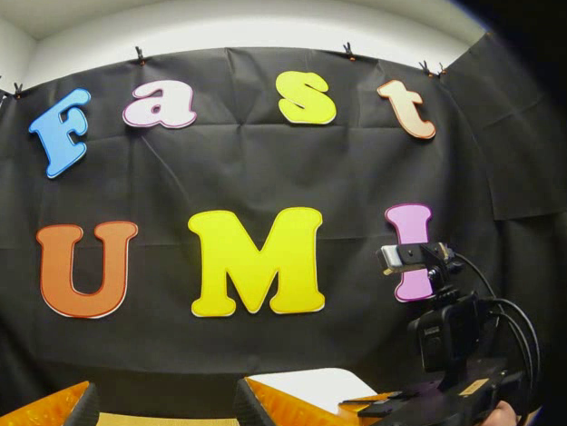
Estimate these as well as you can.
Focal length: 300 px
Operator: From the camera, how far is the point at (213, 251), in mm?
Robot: 654 mm.
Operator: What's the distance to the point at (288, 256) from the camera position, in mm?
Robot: Somewhere near 695 mm.
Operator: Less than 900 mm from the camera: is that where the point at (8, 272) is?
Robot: yep
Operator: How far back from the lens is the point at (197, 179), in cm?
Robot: That's 69.7 cm.
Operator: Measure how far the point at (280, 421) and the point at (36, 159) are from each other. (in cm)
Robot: I'd say 93.6 cm.
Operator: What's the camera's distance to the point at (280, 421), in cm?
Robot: 8.8 cm or so.
